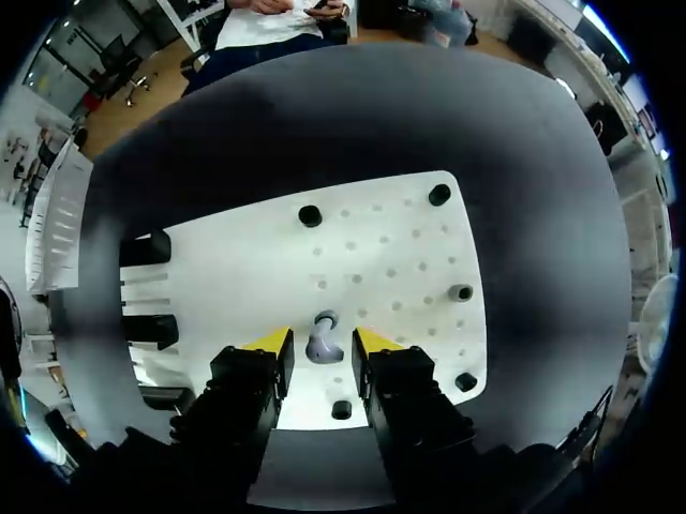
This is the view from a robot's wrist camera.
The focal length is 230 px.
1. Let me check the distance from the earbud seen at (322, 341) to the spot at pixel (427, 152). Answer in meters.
It comes to 0.142 meters.
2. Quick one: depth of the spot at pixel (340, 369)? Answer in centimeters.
That's 12.2 centimeters.
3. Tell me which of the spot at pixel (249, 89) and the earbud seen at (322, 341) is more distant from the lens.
The spot at pixel (249, 89) sits farther back.
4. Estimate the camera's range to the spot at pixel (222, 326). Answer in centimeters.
13.3 centimeters or so.
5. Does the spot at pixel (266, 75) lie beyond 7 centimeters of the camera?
Yes
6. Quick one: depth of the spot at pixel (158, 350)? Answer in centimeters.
I'd estimate 13.5 centimeters.
